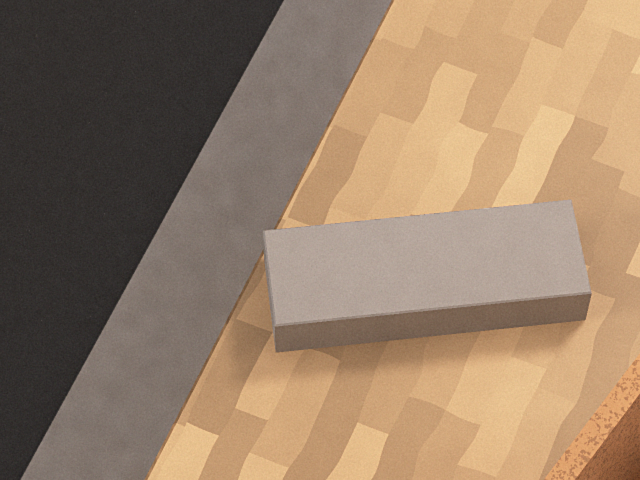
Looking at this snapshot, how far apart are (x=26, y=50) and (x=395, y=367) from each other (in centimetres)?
61.6

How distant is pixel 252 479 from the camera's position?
106.2cm

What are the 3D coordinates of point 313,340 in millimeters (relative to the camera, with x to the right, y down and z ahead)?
(-3, 53, 1092)

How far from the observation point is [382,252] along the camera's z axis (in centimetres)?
109.6

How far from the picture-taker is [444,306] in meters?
1.080

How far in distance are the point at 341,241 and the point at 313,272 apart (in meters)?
0.024

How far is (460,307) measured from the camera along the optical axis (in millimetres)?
1081

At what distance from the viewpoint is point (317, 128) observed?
2.186 meters

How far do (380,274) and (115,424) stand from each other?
959 millimetres

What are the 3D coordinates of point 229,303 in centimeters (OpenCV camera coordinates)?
(-9.1, 6.4, 207.6)

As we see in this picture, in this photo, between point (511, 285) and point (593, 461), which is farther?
point (511, 285)

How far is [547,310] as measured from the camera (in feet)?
3.592

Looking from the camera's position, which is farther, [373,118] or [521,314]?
[373,118]

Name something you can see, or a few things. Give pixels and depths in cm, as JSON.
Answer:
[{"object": "block", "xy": [425, 275], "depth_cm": 108.9}]

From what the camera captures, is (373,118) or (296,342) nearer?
(296,342)

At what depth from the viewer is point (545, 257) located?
1.095 m

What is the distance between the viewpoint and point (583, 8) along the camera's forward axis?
1218 mm

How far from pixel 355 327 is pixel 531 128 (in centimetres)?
17.4
